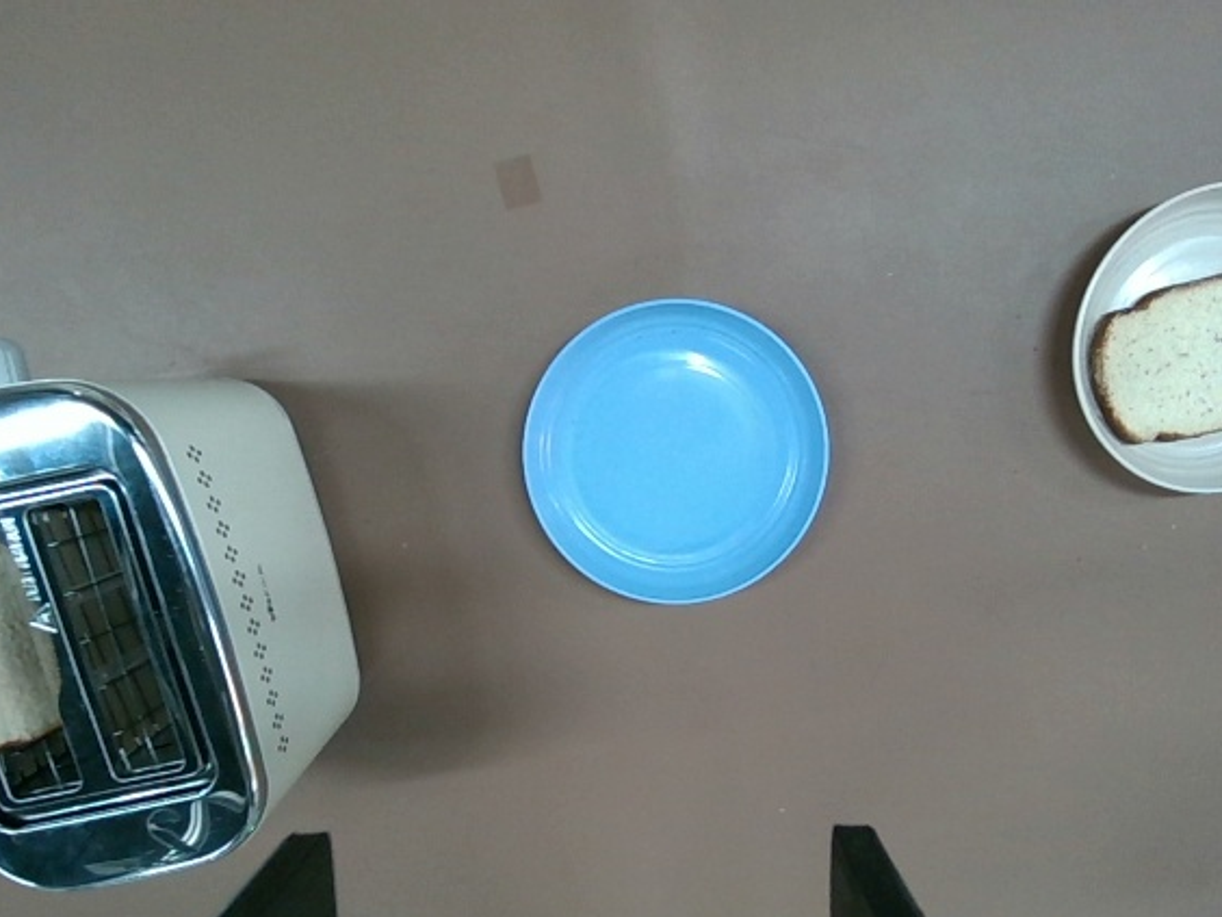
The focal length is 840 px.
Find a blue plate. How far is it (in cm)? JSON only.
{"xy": [674, 432], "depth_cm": 56.0}
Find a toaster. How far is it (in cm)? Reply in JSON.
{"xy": [154, 514], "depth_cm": 38.7}
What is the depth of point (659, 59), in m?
0.523
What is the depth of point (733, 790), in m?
0.616
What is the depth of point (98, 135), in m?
0.522
